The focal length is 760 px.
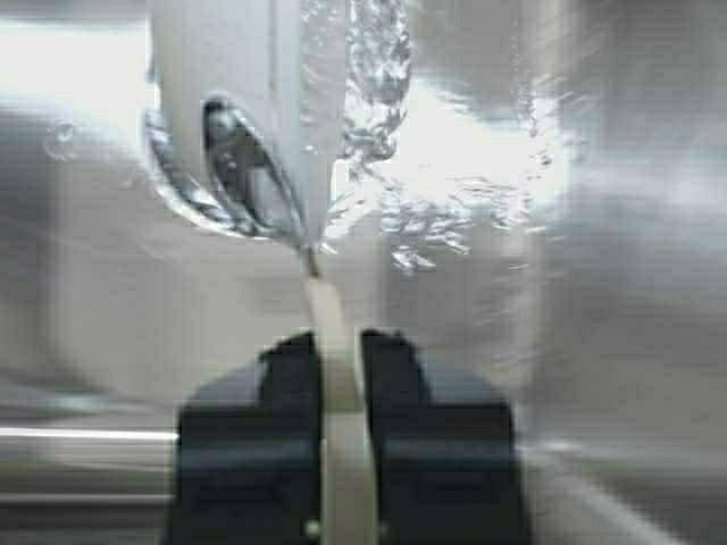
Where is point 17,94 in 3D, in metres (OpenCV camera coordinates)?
(-0.153, -0.089, 0.332)

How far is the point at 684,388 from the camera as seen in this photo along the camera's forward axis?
1.088ft

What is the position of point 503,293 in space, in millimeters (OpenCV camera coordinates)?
(73, -1, 393)

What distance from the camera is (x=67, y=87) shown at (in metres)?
0.34

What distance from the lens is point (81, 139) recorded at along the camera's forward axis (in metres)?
0.34

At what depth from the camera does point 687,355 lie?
329mm

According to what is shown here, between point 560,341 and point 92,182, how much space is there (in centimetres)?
24.4

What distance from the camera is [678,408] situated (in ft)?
1.10

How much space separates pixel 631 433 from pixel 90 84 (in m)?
0.30

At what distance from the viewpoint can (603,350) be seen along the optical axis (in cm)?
37.5

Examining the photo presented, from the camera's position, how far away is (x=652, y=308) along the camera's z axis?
347mm

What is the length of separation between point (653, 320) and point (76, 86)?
283mm

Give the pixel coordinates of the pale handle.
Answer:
[339, 421]

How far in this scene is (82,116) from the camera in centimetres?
33.8

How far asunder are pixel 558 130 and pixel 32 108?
0.848 feet
